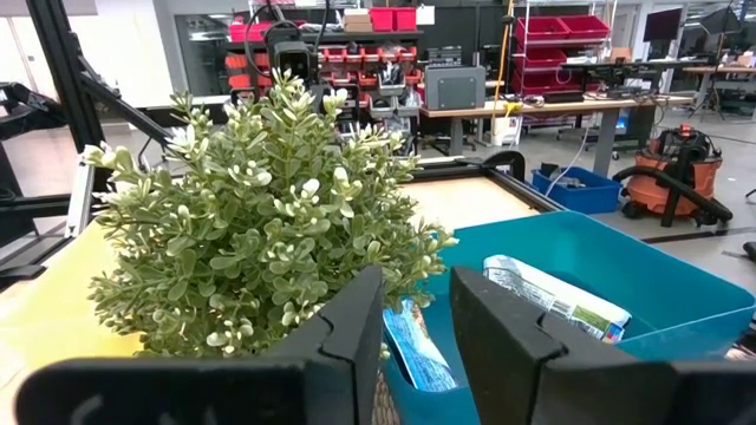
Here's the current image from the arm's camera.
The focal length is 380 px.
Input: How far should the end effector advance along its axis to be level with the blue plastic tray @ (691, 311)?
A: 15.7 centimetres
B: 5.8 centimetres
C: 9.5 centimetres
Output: A
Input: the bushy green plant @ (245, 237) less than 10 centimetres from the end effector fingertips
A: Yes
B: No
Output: A
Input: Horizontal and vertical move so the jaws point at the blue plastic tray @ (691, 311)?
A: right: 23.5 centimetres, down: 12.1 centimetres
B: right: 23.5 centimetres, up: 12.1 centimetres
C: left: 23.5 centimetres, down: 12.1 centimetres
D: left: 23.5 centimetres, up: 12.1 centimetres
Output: A
